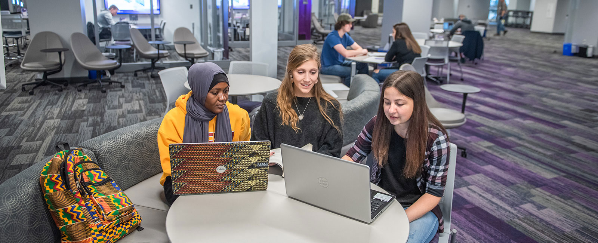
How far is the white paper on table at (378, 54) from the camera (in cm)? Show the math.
Edges: (367, 53), (386, 54)
Physical span: about 28.7 cm
Apparent span = sqrt((386 - 367)^2 + (54 - 53)^2) = 19 px
Focal length: about 410 px
Depth = focal length * physical span / apparent span = 410 * 28.7 / 19 = 619.3 cm
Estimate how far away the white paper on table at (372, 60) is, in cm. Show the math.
Edges: (363, 59), (384, 60)
Physical span: about 29.5 cm
Apparent span = sqrt((384 - 363)^2 + (60 - 59)^2) = 21 px
Depth = focal length * physical span / apparent span = 410 * 29.5 / 21 = 576.0 cm
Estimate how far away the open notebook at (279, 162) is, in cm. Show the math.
Edges: (269, 157), (312, 150)
Physical span: about 22.0 cm
Apparent span = sqrt((312 - 269)^2 + (157 - 150)^2) = 44 px
Depth = focal length * physical span / apparent span = 410 * 22.0 / 44 = 205.0 cm
